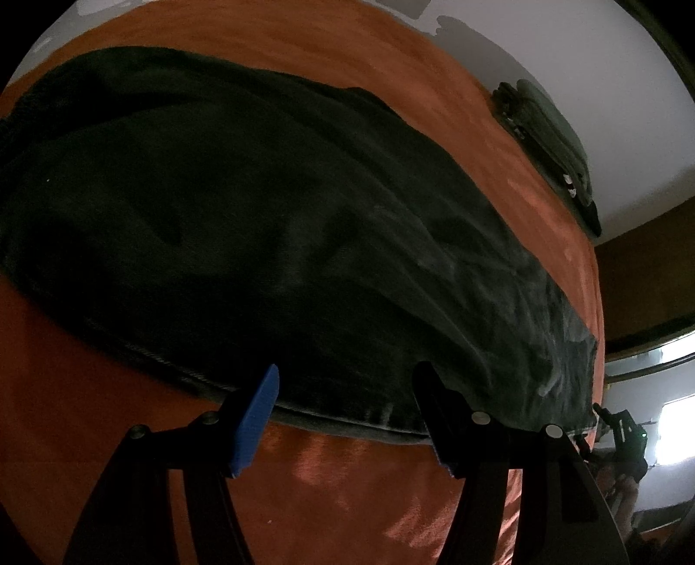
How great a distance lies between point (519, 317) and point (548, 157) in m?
0.595

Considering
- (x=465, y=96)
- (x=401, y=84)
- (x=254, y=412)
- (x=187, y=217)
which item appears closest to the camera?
(x=254, y=412)

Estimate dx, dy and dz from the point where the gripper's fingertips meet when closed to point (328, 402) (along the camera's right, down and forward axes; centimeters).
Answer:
(-1.2, 3.8, 3.5)

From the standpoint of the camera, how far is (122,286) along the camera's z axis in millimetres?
122

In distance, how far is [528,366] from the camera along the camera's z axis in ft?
0.906

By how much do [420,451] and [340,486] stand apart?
76 millimetres

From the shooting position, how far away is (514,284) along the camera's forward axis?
302 mm

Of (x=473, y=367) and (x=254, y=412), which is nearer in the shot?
(x=254, y=412)

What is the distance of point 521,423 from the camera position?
246mm

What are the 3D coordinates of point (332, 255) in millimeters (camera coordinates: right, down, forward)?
(-11, -26, 197)

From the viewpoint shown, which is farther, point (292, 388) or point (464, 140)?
point (464, 140)

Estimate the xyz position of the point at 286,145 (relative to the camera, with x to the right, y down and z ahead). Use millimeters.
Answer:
(-49, -121, 196)

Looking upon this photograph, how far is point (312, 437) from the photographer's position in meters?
0.164

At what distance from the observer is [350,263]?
20.3 cm

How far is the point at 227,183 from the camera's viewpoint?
169 mm

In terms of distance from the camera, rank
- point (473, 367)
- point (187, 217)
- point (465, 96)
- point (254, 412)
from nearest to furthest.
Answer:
point (254, 412), point (187, 217), point (473, 367), point (465, 96)

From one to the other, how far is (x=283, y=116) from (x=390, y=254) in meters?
0.157

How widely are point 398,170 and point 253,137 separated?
5.65 inches

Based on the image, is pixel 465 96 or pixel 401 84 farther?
pixel 465 96

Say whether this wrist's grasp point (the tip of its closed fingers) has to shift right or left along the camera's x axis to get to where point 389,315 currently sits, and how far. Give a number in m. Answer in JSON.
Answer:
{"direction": "right", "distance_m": 0.034}

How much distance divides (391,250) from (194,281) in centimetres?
15.4

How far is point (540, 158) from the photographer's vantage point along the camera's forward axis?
54.7cm

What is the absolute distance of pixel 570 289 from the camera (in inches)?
17.06

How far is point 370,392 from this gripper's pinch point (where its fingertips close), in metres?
0.065

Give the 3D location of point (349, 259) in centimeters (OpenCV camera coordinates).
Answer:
(0.2, -2.4, 20.3)

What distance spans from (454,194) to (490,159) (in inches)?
8.70

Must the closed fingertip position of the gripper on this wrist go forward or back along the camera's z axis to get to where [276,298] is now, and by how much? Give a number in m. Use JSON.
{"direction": "forward", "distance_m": 0.040}
